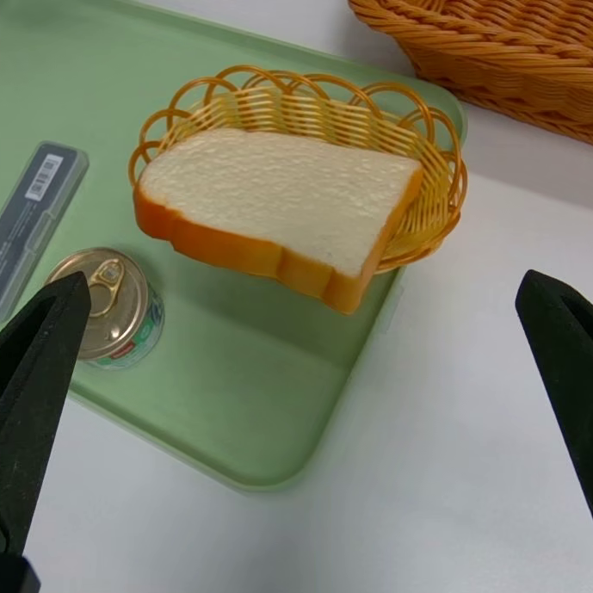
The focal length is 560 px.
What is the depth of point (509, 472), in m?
0.28
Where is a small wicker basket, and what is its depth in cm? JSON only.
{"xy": [281, 101], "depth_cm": 32.3}
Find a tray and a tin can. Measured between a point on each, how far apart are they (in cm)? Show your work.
Tray: at (63, 70), depth ≈ 41.8 cm
Tin can: at (128, 308), depth ≈ 30.6 cm
Offset in the image plane ≈ 19.5 cm
Depth offset = 41.8 - 30.6 = 11.2 cm
Distance = √(offset in the image plane² + depth offset²) = √(19.5² + 11.2²) = 22.5 cm
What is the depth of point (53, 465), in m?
0.32
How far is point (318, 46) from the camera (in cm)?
38.5
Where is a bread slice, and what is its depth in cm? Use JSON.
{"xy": [277, 205], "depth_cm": 26.7}
